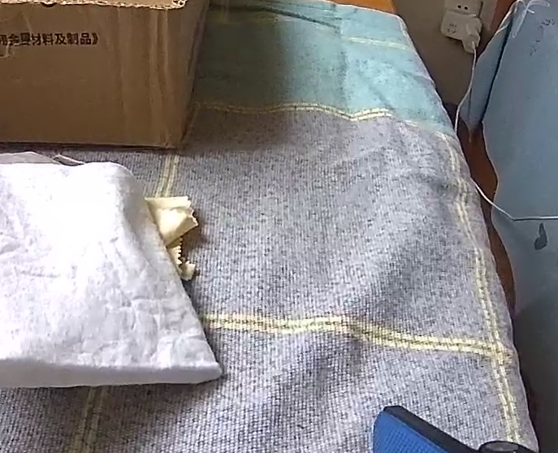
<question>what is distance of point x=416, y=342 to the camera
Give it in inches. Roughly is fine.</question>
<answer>9 inches</answer>
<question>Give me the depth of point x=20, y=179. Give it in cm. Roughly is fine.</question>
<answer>22 centimetres</answer>
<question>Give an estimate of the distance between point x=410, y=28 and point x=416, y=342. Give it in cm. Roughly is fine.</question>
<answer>124 centimetres</answer>
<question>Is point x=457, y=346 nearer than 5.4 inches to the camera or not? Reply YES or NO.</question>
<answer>NO</answer>
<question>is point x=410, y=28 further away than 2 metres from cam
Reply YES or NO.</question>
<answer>NO</answer>
